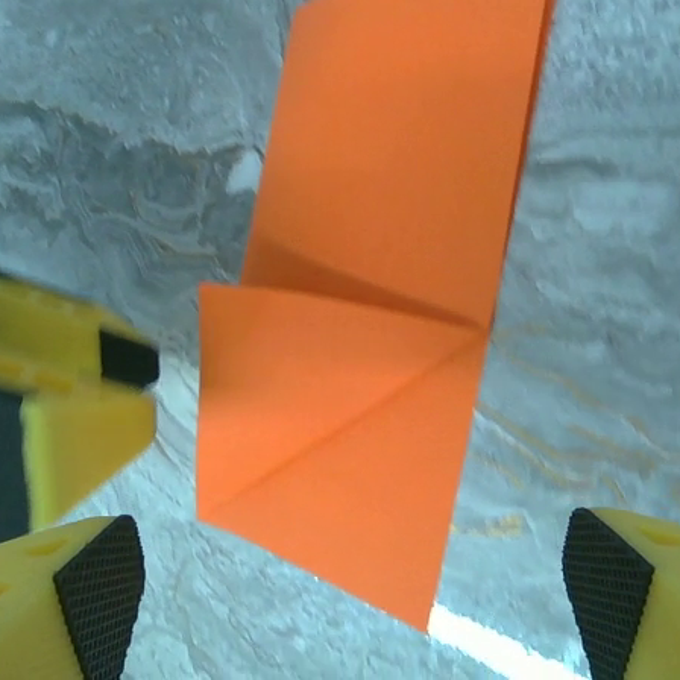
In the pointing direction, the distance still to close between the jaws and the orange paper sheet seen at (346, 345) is 9.7 cm.
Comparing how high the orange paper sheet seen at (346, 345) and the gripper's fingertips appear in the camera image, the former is higher.
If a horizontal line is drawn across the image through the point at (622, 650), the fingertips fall above it.
